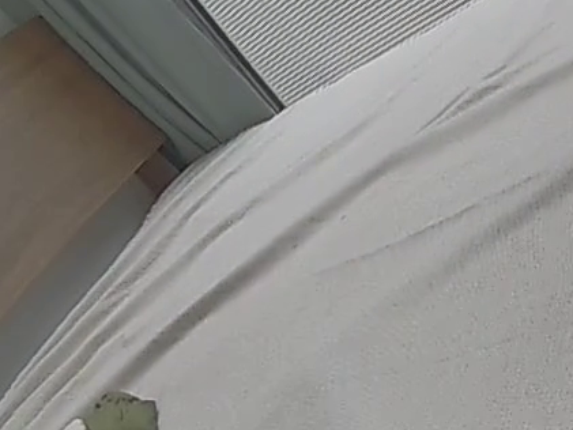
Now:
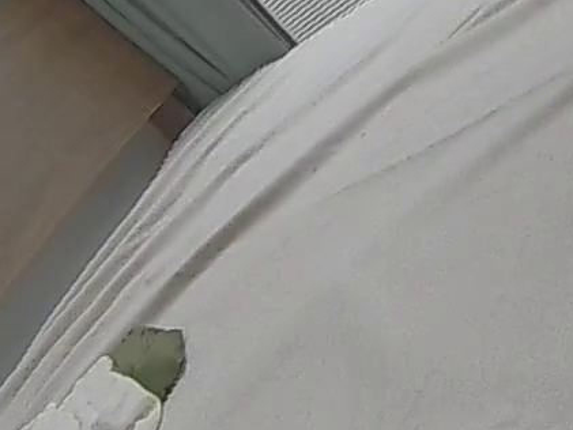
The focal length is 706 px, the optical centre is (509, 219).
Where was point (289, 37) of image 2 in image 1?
[277, 100]
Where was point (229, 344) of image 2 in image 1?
[200, 421]
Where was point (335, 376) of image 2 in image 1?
out of view
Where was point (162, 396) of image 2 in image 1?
out of view
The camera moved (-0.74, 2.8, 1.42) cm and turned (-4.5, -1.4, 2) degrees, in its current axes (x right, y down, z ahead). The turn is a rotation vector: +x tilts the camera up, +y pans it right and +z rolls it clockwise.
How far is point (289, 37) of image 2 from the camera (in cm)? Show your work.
Match in image 1: (277, 100)
Lens distortion: too large to triangulate
Depth: about 143.0 cm
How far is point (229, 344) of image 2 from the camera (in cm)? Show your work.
Match in image 1: (200, 421)
Lens distortion: too large to triangulate
Depth: about 52.6 cm
